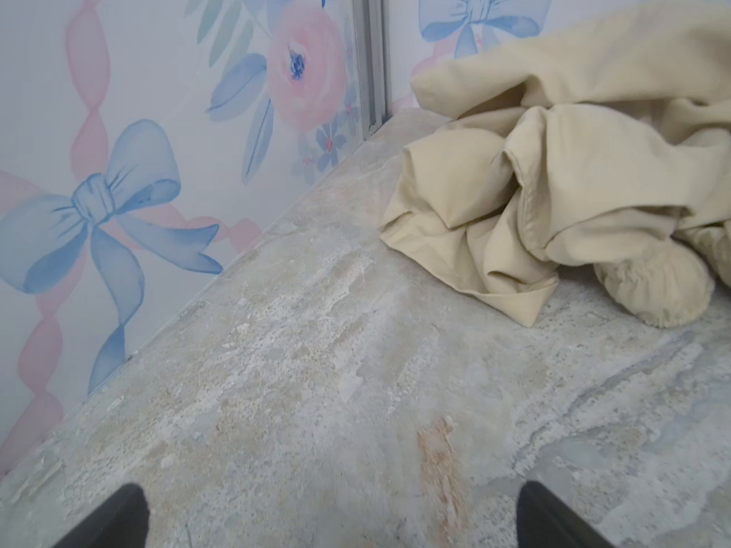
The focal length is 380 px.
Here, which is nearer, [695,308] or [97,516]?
[97,516]

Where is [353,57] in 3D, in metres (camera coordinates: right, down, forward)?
(-0.017, -0.255, 0.485)

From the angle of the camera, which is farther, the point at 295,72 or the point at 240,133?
the point at 295,72

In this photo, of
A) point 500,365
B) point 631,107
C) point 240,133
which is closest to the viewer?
point 500,365

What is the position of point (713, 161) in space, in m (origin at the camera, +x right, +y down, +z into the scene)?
(0.163, -0.050, 0.197)

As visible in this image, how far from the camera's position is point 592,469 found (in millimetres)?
175

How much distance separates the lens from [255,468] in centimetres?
18.5

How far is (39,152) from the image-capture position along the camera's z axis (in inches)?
8.48

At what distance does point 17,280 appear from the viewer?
220 millimetres

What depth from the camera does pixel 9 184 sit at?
0.676ft

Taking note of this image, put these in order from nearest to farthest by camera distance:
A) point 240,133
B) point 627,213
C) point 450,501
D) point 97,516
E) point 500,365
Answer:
point 97,516
point 450,501
point 627,213
point 500,365
point 240,133

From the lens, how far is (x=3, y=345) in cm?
22.0

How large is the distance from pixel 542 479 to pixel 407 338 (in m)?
0.10

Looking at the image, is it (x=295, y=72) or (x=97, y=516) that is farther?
(x=295, y=72)

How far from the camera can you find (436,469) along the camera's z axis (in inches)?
7.05

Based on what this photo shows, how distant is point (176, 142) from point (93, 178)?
0.07 metres

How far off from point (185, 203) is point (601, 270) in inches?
12.10

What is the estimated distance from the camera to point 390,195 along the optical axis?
35.6cm

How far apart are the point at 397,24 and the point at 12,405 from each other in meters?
0.52

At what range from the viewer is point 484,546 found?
156mm

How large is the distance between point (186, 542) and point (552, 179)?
0.24 metres

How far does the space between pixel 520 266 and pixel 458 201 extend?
0.273ft

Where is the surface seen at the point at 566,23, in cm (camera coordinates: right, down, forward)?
(20.2, -23.7, 41.1)
